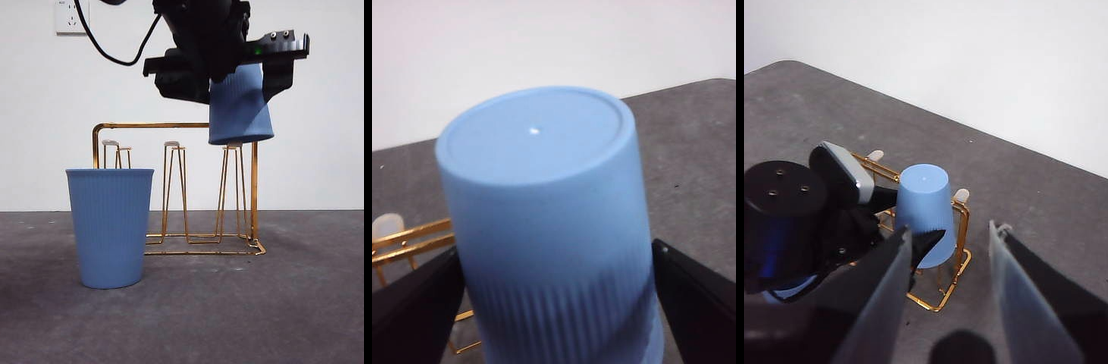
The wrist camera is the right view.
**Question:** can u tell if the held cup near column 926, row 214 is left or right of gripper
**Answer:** left

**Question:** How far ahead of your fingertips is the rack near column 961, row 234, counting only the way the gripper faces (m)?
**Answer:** 0.360

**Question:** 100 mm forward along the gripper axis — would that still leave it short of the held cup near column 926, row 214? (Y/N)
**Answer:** Y

